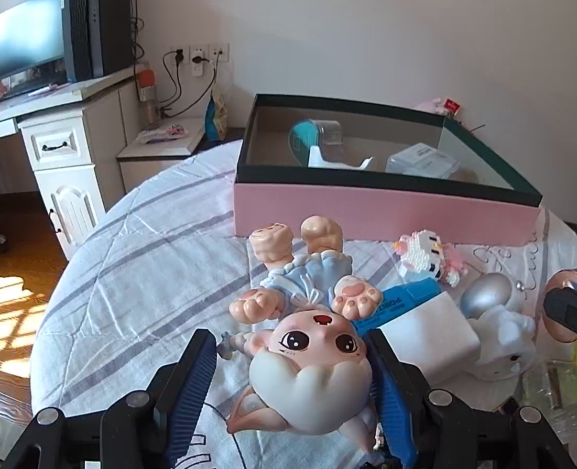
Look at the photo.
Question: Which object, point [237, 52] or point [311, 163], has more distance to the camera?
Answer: point [237, 52]

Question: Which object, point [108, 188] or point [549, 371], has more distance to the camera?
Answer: point [108, 188]

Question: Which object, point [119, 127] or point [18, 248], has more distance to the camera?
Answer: point [18, 248]

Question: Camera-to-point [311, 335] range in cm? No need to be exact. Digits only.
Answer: 9

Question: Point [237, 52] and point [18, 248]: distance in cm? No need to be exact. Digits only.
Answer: 144

